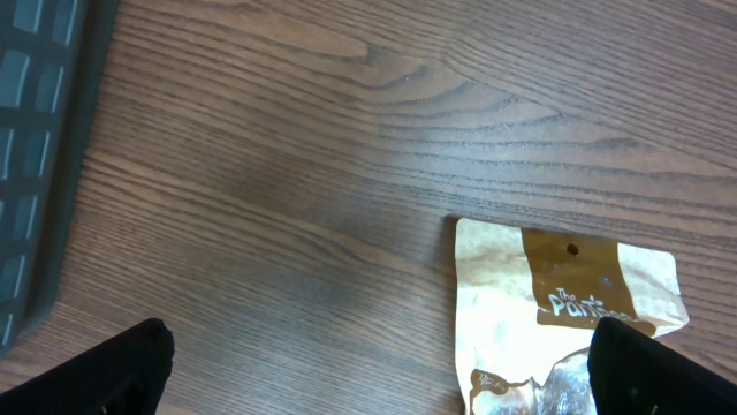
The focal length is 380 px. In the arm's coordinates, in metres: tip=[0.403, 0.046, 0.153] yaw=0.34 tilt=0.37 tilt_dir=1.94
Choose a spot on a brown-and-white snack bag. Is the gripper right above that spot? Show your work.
Brown-and-white snack bag: pixel (546, 280)
Spot straight below the gripper: (371, 236)
Error right in the image ≈ 0.114 m
Error up in the image ≈ -0.025 m
Image right, in the arm's axes = (cos(yaw), sin(yaw)) = (cos(0.34), sin(0.34)) = (0.943, 0.333)
Image up, in the arm's axes = (-sin(yaw), cos(yaw)) = (-0.333, 0.943)
Move = error right × image right + error up × image up = 0.114 × (0.943, 0.333) + (-0.025) × (-0.333, 0.943) = (0.116, 0.014) m
New position = tip + move = (0.403, 0.046) + (0.116, 0.014) = (0.519, 0.060) m
Length of the move = √(0.116² + 0.014²) = 0.117 m
Lined up (within 0.02 m)? 0.117 ≥ 0.02, so no
